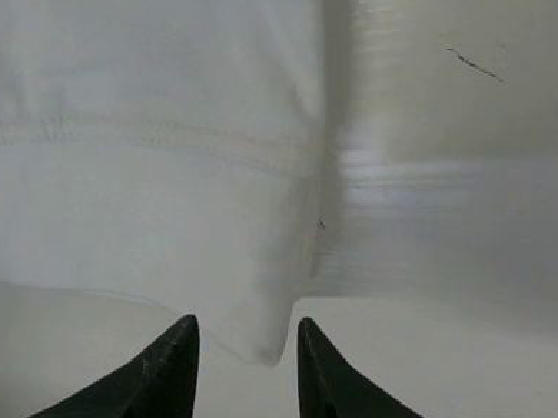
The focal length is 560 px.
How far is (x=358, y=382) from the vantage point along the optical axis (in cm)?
9.6

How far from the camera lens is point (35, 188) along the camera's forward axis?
0.767 feet

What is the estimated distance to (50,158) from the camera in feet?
0.730

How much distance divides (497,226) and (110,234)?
15.0cm

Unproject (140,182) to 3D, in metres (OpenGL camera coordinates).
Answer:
(-0.053, 0.010, -0.215)

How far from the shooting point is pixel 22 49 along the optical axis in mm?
203

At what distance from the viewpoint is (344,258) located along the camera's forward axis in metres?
0.202

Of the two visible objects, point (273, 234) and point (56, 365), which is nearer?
point (273, 234)

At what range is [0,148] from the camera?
0.229 meters

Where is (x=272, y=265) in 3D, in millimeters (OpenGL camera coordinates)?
(-2, -21, -210)

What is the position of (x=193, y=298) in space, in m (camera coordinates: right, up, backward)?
(-0.036, -0.038, -0.235)

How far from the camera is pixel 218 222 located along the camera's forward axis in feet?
0.694

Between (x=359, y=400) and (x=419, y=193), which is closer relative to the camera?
(x=359, y=400)

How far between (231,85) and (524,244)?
0.105 m

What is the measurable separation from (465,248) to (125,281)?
144 millimetres

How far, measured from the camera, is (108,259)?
0.794 feet

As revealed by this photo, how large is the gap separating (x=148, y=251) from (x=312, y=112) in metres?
0.096

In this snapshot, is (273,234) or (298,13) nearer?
(298,13)

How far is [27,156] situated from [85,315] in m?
0.084

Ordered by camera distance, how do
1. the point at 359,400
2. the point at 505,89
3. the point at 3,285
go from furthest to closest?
the point at 3,285 → the point at 505,89 → the point at 359,400

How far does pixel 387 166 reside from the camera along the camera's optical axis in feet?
0.588

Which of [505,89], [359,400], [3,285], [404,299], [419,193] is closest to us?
[359,400]

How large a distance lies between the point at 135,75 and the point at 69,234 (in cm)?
8.5
